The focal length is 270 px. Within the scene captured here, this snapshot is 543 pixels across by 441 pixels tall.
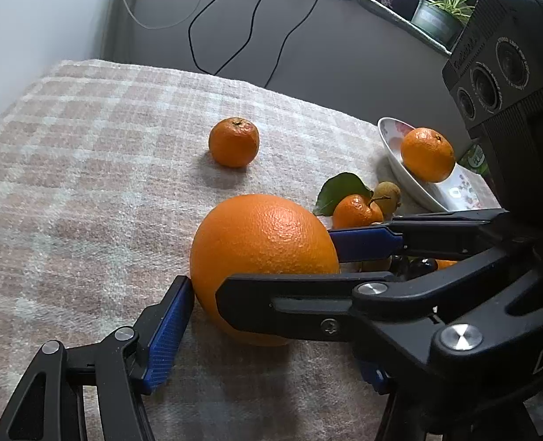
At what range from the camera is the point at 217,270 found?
0.10 meters

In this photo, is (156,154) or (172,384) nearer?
(172,384)

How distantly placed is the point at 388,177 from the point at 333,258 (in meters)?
0.22

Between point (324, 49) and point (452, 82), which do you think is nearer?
point (452, 82)

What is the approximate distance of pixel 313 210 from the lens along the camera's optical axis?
0.21 m

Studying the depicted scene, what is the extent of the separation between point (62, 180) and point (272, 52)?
52.4 cm

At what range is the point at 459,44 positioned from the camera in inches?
3.23

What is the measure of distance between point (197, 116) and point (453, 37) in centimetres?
78.5

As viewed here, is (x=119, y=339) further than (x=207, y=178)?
No

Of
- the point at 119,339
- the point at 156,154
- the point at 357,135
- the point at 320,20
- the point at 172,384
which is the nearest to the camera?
the point at 119,339

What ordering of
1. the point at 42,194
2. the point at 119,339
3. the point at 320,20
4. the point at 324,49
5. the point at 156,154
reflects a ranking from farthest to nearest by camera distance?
the point at 324,49 > the point at 320,20 > the point at 156,154 > the point at 42,194 > the point at 119,339

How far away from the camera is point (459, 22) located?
0.46 metres

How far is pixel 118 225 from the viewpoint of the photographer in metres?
0.14

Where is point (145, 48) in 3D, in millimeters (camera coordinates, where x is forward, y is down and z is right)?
(450, -369, -270)

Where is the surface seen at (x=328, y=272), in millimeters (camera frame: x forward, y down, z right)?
(103, 20, 22)

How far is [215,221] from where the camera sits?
108 mm

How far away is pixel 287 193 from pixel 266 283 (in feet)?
0.45

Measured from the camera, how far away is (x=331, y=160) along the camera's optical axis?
26.1 centimetres

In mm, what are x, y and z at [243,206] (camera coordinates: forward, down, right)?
(110, -6, -11)

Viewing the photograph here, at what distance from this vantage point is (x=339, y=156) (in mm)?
272

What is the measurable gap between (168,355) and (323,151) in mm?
237

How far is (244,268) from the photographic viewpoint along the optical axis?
9.4 centimetres

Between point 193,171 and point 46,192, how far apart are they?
106mm
